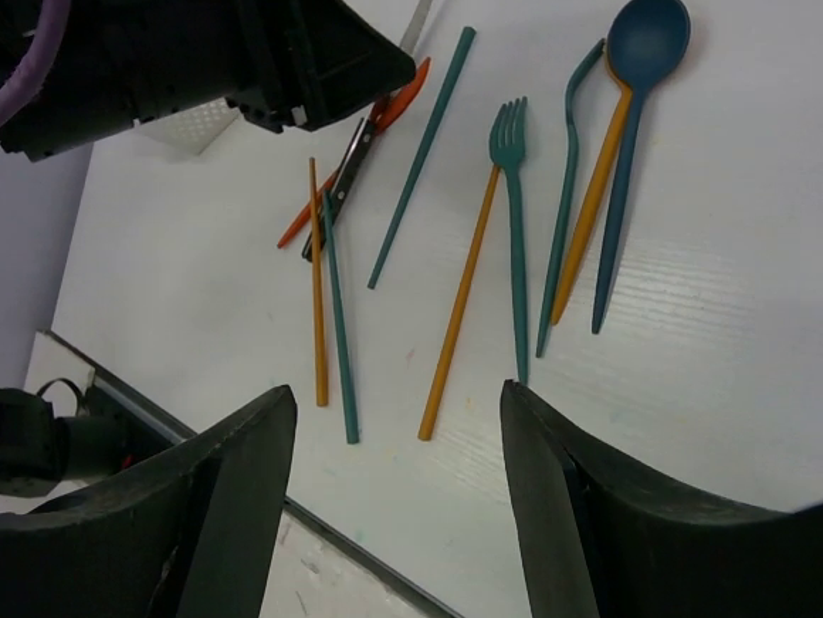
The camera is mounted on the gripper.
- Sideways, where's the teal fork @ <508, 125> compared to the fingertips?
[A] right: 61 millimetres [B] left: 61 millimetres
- [A] right: 61 millimetres
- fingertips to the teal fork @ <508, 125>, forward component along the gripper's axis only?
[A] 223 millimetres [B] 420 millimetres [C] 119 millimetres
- [A] 223 millimetres
